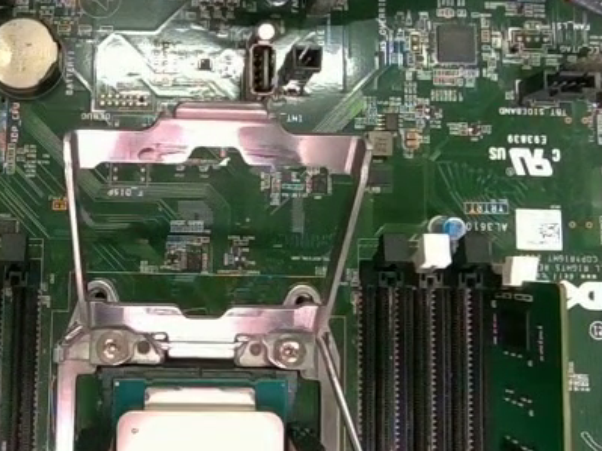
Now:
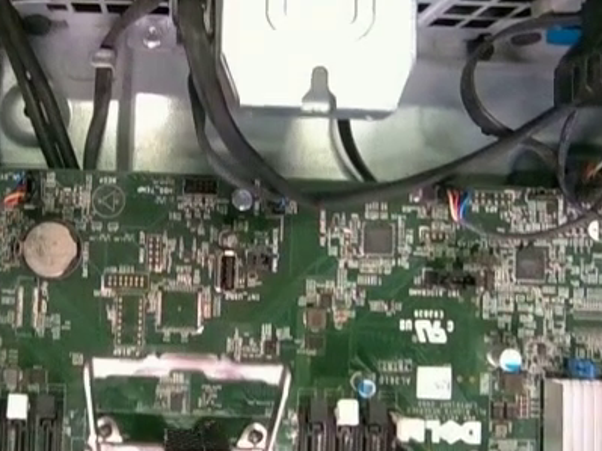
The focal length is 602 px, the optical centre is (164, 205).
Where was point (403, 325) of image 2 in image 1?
[494, 153]
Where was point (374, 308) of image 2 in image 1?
[455, 131]
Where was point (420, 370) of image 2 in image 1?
[519, 213]
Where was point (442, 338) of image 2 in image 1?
[547, 171]
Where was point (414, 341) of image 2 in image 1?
[509, 175]
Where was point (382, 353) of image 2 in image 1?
[468, 191]
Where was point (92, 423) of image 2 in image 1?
[81, 284]
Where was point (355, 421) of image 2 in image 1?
[445, 262]
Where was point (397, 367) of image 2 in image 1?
[489, 209]
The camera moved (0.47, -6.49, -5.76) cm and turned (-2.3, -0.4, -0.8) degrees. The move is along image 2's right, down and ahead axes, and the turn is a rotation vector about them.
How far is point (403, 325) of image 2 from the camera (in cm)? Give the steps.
Match in image 1: (494, 153)
Lens distortion: small
With the camera's turn undone = (494, 153) rotated by (2.3, 0.4, 0.8) degrees = (502, 133)
Disparity in y = 133 − 325 = -192 px
Pixels from centre = 133 − 205 = -72 px
Depth = (focal length × move down − pixels from centre × move ahead) / disparity = (602 × (-6.49) − (-72) × (-5.76)) / (-192) = (-3906.98 − 414.72) / (-192) = -4321.7 / (-192) = 22.5 cm
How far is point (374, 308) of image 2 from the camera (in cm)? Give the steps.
Match in image 1: (455, 131)
Lens distortion: small
With the camera's turn undone = (455, 131) rotated by (2.3, 0.4, 0.8) degrees = (463, 110)
Disparity in y = 110 − 308 = -198 px
Pixels from centre = 110 − 205 = -95 px
Depth = (focal length × move down − pixels from centre × move ahead) / disparity = (602 × (-6.49) − (-95) × (-5.76)) / (-198) = (-3906.98 − 547.2) / (-198) = -4454.18 / (-198) = 22.5 cm
